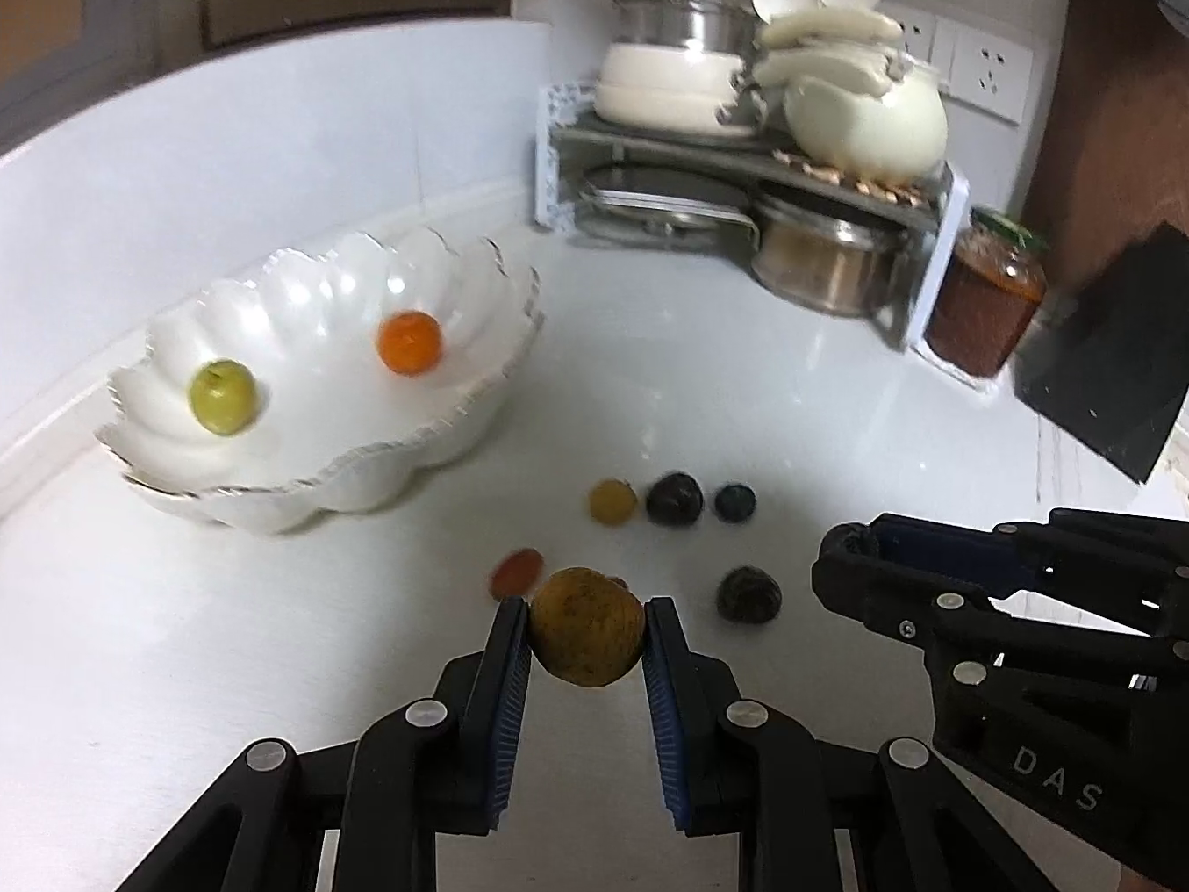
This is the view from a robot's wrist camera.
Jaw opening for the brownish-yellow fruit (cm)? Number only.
2.4
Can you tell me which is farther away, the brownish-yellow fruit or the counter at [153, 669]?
counter
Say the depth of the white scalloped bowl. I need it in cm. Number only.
23.6
